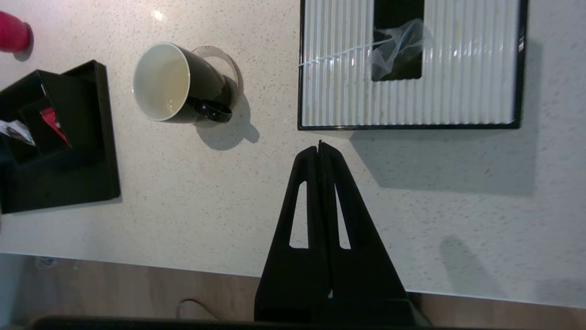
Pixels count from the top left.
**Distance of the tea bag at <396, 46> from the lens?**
about 7.2 in

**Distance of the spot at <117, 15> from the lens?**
about 19.7 in

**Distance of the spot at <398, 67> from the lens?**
about 7.2 in

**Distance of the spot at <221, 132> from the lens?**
about 16.8 in

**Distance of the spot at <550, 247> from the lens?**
about 10.9 in

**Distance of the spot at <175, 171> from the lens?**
about 18.2 in

